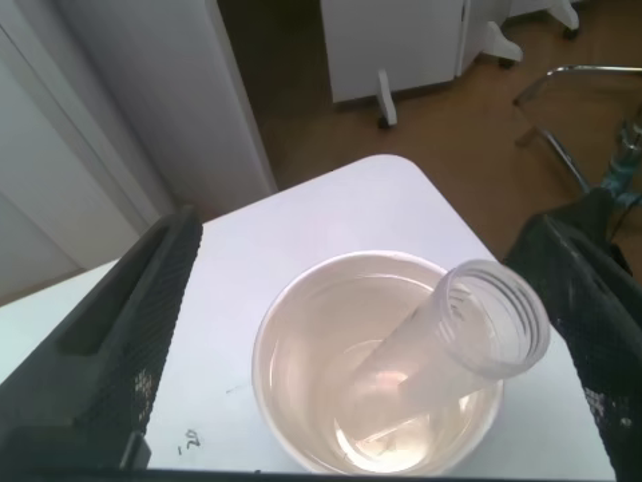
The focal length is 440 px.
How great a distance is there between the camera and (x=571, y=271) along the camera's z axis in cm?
9.9

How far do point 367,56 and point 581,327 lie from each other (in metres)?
1.300

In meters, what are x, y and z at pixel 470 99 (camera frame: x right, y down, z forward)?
(0.470, -0.445, 1.361)

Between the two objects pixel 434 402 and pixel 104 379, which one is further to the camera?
pixel 434 402

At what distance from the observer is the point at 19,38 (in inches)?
22.37

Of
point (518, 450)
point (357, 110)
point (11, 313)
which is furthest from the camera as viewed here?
point (357, 110)

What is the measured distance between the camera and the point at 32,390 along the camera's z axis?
6.8 centimetres

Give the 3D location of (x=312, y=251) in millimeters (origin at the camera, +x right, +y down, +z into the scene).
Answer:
(-5, 6, 267)

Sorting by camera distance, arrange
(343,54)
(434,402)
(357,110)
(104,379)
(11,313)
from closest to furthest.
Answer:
(104,379), (434,402), (11,313), (343,54), (357,110)

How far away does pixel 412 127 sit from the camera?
1.320 meters

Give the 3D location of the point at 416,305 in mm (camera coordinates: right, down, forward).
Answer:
(33, 22, 147)

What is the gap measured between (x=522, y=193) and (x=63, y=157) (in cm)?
104.1

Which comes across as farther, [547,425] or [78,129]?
[78,129]

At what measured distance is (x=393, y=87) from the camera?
1.365 metres

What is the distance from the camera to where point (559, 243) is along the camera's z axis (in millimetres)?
105

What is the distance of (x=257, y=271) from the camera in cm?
26.4

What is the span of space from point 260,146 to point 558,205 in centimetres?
76.5

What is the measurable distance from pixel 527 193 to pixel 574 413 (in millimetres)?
1050

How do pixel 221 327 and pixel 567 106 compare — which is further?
pixel 567 106

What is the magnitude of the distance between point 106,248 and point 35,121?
0.407 meters

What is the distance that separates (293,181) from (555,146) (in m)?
0.691

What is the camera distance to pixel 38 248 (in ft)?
3.620

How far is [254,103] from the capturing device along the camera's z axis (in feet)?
4.880
